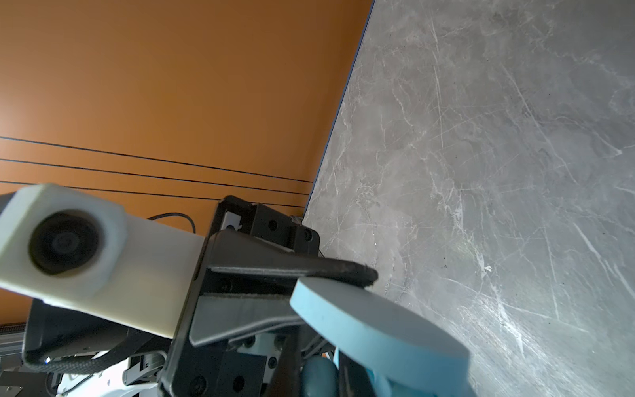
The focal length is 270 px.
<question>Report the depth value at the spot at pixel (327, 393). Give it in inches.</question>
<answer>3.0 inches.</answer>
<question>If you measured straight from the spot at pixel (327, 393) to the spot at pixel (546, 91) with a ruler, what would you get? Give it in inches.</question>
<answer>13.7 inches.</answer>
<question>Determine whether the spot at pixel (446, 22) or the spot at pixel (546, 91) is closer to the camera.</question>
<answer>The spot at pixel (546, 91).</answer>
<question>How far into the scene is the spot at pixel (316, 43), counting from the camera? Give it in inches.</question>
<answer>22.0 inches.</answer>
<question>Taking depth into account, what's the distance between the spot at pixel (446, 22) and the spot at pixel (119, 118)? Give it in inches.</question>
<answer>21.8 inches.</answer>
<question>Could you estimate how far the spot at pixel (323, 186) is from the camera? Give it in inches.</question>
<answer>24.2 inches.</answer>
